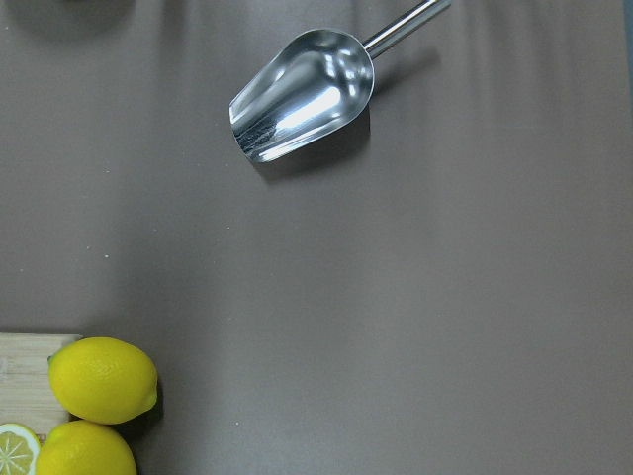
Q: Tell me how far into the scene point (215, 50) sits, measured from the camera.
Options: 7 cm | 25 cm | 13 cm | 47 cm
A: 47 cm
Q: Tell me how far into the scene point (424, 308) sits, measured from the camera.
Options: 30 cm | 44 cm | 21 cm
A: 44 cm
Q: Tell me how far into the scene point (63, 426) sits, measured from the camera.
Options: 37 cm | 18 cm | 8 cm | 4 cm
A: 37 cm
Q: Tell me how far into the scene point (416, 160) sits, measured from the camera.
Options: 93 cm | 189 cm | 382 cm | 46 cm
A: 46 cm
Q: Tell me how far into the scene point (443, 452) sits, measured from the camera.
Options: 67 cm | 27 cm | 107 cm | 42 cm
A: 42 cm
Q: Tell me how far into the scene point (572, 44) sits, measured from the camera.
Options: 49 cm | 27 cm
A: 49 cm
Q: Checking: how far is point (413, 454) from my camera right now?
Options: 122 cm | 208 cm | 42 cm | 72 cm
A: 42 cm
